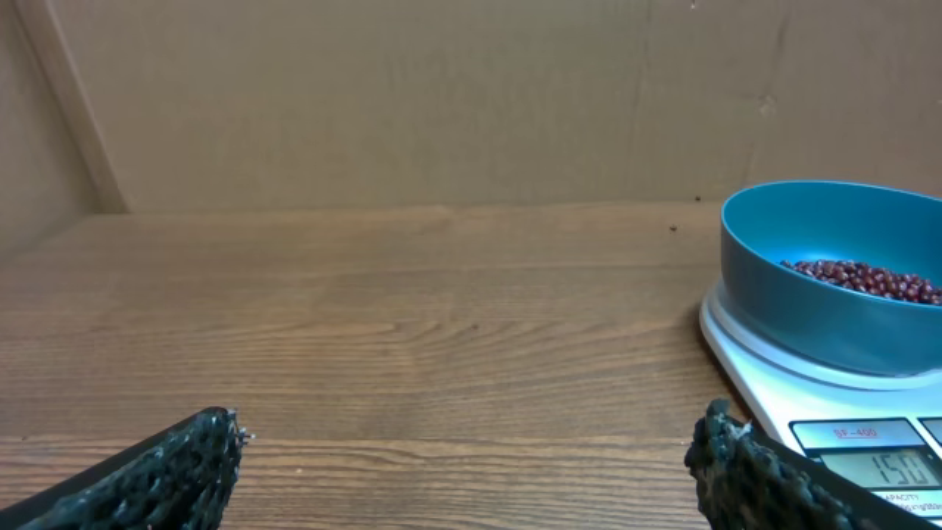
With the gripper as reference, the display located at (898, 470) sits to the right.
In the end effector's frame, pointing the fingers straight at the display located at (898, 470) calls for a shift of 22.2 centimetres to the right and 13.1 centimetres down.
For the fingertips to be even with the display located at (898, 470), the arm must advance 10.4 centimetres.
